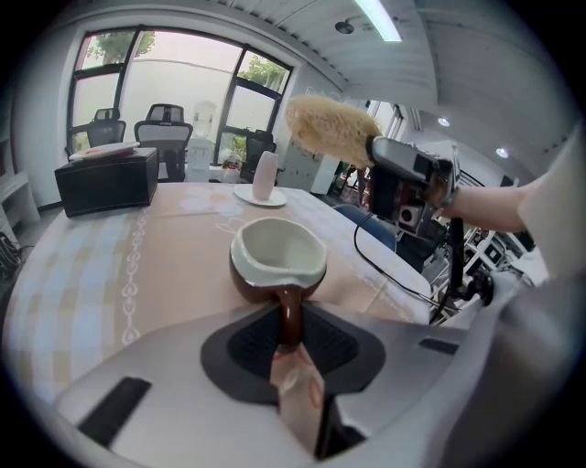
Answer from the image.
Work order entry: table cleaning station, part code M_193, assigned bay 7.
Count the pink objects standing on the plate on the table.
There is one pink object standing on the plate.

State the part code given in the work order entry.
M_193

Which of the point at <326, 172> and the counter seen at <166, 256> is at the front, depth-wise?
The counter seen at <166, 256>.

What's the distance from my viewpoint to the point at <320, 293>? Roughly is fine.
0.2m.

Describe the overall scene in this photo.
A gripper in the foreground holds a cup-like vessel by its handle over a table with a patterned tablecloth. On the table are a dark box with a flat item on top and a pink object standing on a plate, while another gripper at the right holds a fluffy straw-coloured item. Office chairs and large windows are in the background.

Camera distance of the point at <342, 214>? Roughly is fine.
0.5m.

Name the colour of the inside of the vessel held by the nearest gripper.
White

